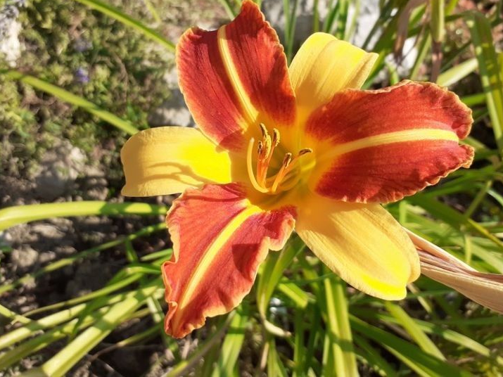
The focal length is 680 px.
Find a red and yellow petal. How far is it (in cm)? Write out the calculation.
Location: (387, 141)
Edge pixels: (318, 158), (471, 122)
Size in pixels = √((471 - 318)² + (158 - 122)²) = 157 px
Actual size ≈ 5.1 cm
Depth = focal length × actual size / size in pixels = 680 × 5.1 / 157 = 22.1 cm
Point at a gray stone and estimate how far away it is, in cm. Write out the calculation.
Location: (58, 171)
Edge pixels: (41, 199), (74, 146)
Size in pixels = √((74 - 41)² + (199 - 146)²) = 62 px
Actual size ≈ 3.8 cm
Depth = focal length × actual size / size in pixels = 680 × 3.8 / 62 = 41.7 cm
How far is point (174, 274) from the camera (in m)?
0.21
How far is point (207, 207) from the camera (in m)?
0.23
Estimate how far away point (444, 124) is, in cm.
21.7
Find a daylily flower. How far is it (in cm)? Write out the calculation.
Location: (288, 164)
Edge pixels: (127, 195), (470, 113)
Size in pixels = √((470 - 127)² + (195 - 113)²) = 353 px
Actual size ≈ 12.0 cm
Depth = focal length × actual size / size in pixels = 680 × 12.0 / 353 = 23.1 cm
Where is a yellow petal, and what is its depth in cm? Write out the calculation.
Location: (360, 245)
Edge pixels: (300, 206), (412, 280)
Size in pixels = √((412 - 300)² + (280 - 206)²) = 134 px
Actual size ≈ 4.3 cm
Depth = focal length × actual size / size in pixels = 680 × 4.3 / 134 = 21.8 cm
